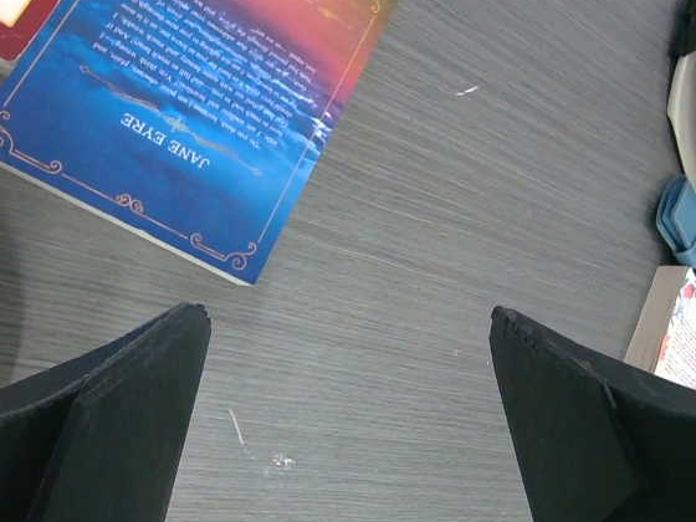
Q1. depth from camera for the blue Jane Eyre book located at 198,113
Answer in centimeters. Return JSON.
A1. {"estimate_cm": 25.3}

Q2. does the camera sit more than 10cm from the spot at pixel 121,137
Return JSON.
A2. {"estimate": true}

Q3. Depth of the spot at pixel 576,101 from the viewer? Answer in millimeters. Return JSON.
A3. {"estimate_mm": 427}

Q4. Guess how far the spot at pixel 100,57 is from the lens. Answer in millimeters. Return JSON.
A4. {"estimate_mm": 234}

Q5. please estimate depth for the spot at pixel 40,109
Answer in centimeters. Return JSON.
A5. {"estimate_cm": 22.5}

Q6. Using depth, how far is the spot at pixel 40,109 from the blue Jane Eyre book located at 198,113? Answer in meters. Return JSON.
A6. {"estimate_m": 0.070}

